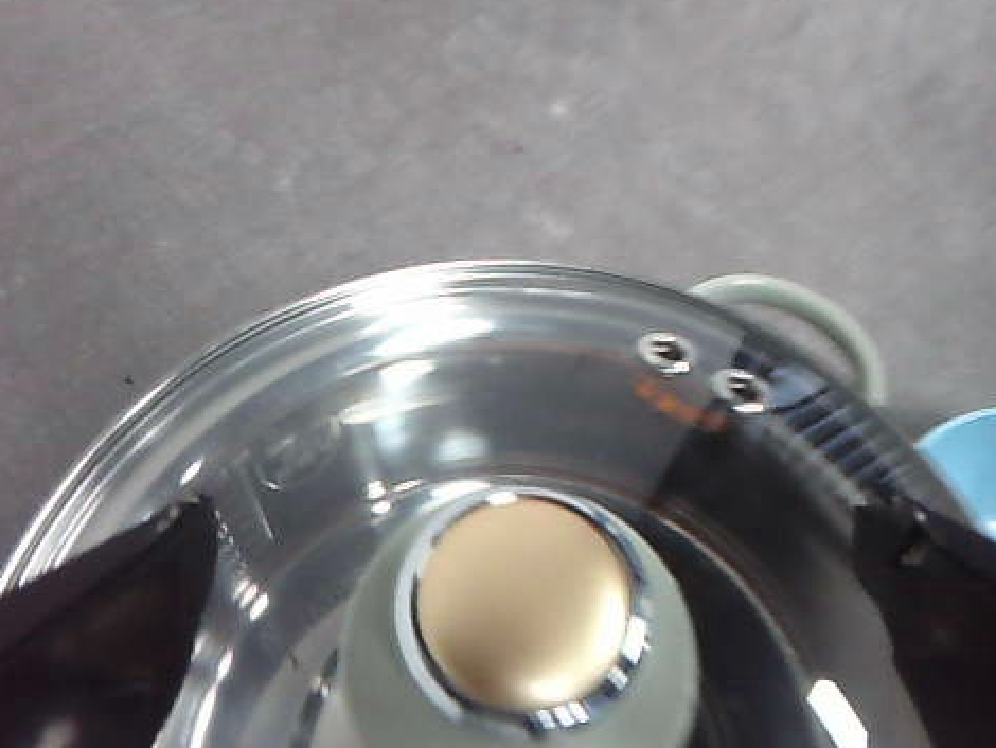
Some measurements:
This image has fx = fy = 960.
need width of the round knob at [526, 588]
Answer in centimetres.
The round knob at [526, 588]: about 3.8 cm.

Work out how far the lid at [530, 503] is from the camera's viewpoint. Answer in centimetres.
About 18.6 cm from the camera.

